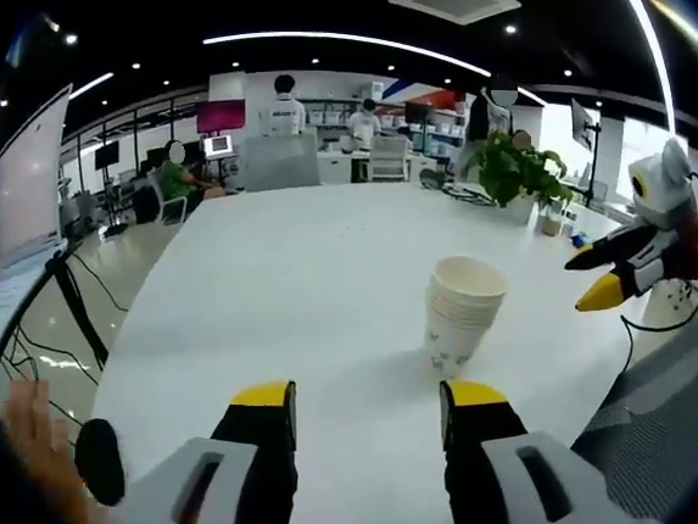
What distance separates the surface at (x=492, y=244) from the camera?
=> Somewhere near 58.5 centimetres.
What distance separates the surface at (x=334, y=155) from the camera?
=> Somewhere near 277.7 centimetres.
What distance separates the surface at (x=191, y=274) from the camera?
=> Somewhere near 46.2 centimetres.
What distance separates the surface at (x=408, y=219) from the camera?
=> Somewhere near 73.1 centimetres.
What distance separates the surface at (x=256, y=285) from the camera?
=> Somewhere near 42.8 centimetres.
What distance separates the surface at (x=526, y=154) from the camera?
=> Somewhere near 64.5 centimetres.
